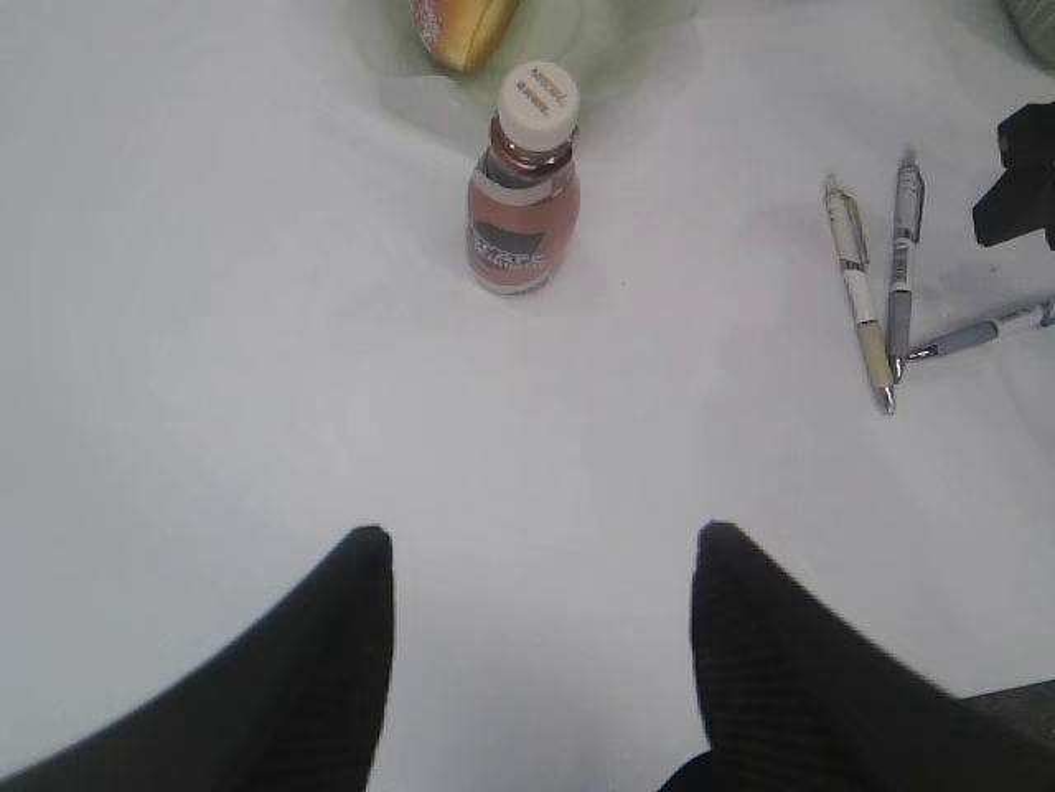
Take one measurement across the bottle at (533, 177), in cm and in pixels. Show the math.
True size ≈ 4.9 cm
Edge pixels: (472, 175), (578, 180)
Size in pixels = √((578 - 472)² + (180 - 175)²) = 106 px
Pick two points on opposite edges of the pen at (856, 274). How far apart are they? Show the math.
True size ≈ 14.7 cm
Edge pixels: (835, 179), (888, 412)
Size in pixels = √((888 - 835)² + (412 - 179)²) = 239 px
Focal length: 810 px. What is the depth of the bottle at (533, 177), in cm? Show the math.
Distance from the camera = focal length · true size / size in pixels = 810 · 4.9 / 106 = 37.4 cm
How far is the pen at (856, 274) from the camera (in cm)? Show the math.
Distance from the camera = focal length · true size / size in pixels = 810 · 14.7 / 239 = 49.8 cm
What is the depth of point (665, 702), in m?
0.43
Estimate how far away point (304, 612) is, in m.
0.09
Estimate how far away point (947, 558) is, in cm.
45.6
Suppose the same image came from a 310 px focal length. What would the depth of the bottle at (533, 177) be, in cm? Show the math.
Distance from the camera = focal length · true size / size in pixels = 310 · 4.9 / 106 = 14.3 cm
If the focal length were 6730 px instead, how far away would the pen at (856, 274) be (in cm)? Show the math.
Distance from the camera = focal length · true size / size in pixels = 6730 · 14.7 / 239 = 413.9 cm
